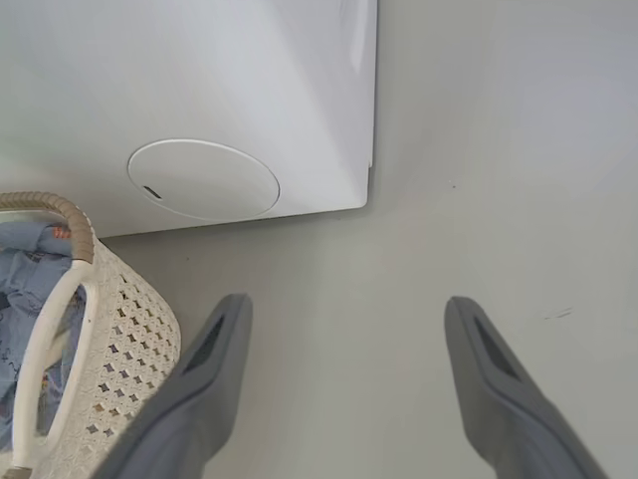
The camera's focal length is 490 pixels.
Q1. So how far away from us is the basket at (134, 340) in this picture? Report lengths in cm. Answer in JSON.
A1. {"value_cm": 32.1}

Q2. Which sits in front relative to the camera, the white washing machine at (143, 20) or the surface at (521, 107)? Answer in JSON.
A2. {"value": "white washing machine at (143, 20)"}

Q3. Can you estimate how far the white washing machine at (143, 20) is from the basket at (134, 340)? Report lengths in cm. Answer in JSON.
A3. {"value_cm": 19.7}

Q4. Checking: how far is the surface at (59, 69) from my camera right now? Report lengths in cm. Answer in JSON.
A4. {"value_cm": 25.8}

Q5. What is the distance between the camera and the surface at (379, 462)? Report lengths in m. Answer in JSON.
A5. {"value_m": 0.311}

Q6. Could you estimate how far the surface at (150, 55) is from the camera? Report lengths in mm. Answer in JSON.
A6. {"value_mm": 247}

